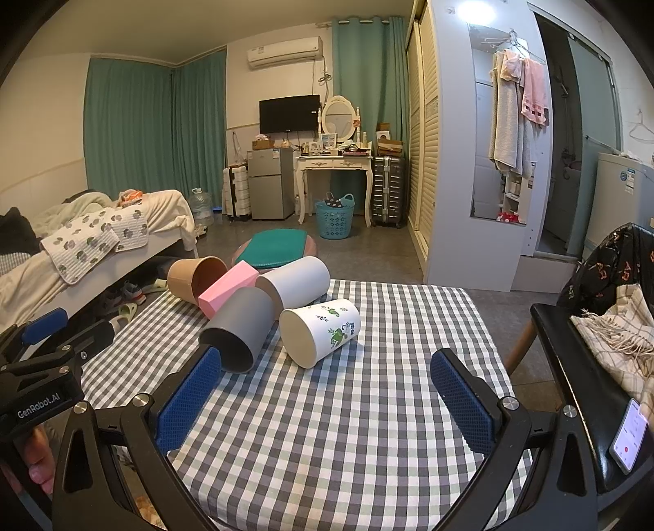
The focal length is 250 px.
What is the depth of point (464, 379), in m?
0.078
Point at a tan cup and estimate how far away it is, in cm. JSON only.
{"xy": [191, 275], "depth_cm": 34.3}
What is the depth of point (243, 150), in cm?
278.3
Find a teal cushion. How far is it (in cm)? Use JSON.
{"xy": [276, 248], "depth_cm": 73.4}
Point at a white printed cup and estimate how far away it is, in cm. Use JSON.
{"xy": [314, 331], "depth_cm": 25.0}
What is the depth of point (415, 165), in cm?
207.6
